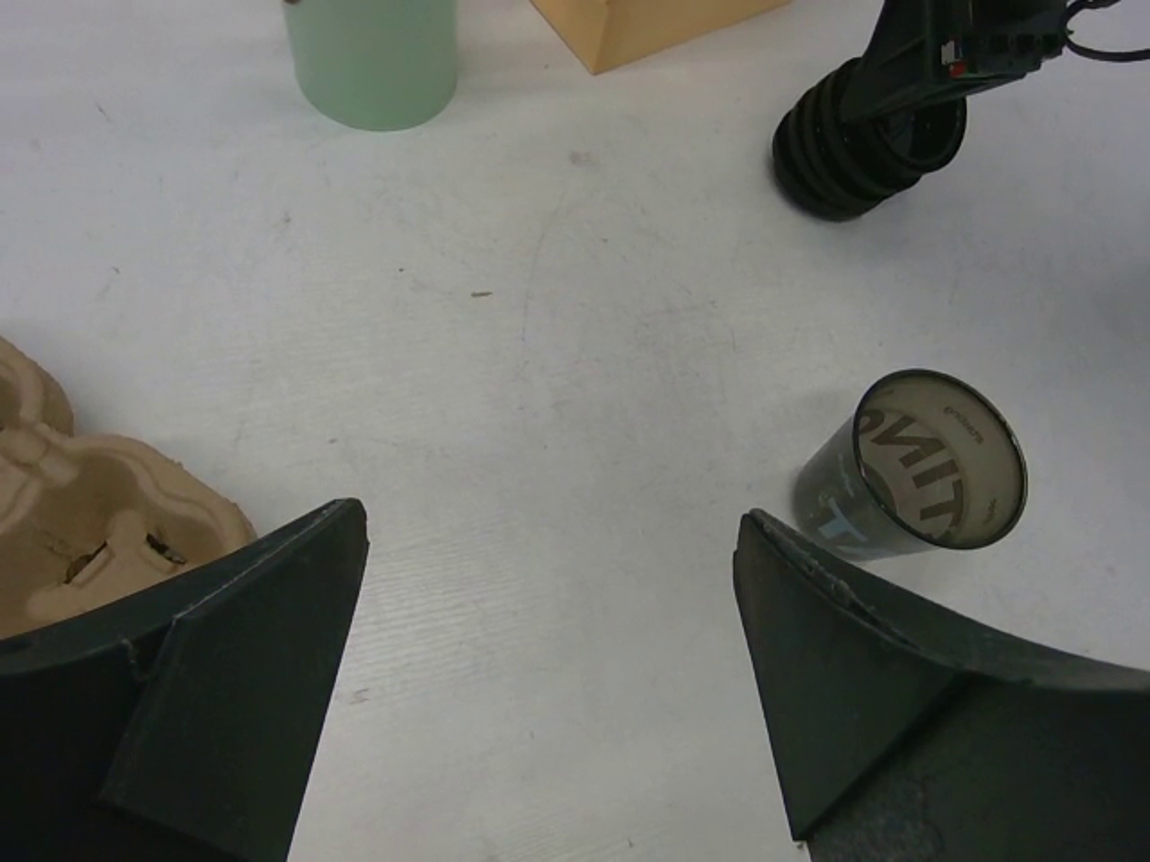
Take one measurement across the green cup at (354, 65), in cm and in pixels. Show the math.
Real size ≈ 9.7 cm
Edges: (295, 65), (455, 65)
Size in the image = 455 - 295 = 160 px
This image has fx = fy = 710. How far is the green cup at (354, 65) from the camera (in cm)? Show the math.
Depth = focal length × real size / size in the image = 710 × 9.7 / 160 = 43.0 cm
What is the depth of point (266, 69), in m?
0.456
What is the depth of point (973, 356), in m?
0.469
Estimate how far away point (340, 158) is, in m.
0.440
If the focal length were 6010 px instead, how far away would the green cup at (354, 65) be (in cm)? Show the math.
Depth = focal length × real size / size in the image = 6010 × 9.7 / 160 = 364.4 cm
